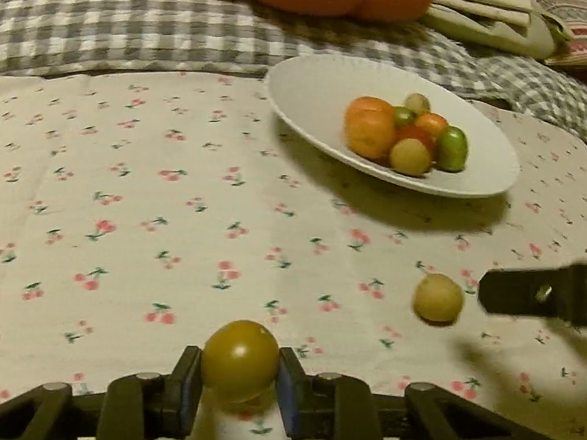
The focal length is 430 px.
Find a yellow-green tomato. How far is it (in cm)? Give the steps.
Location: (240, 353)
Edges: (239, 320), (239, 401)
Apparent span = 401 − 320 = 81 px
Physical span ≈ 2.8 cm
Distance = focal length × physical span / apparent span = 430 × 2.8 / 81 = 14.9 cm
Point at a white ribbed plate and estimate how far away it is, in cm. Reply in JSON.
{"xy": [310, 90], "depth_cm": 33.7}
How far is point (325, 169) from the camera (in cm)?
29.9
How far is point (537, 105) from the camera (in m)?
0.434
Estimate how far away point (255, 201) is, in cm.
26.0
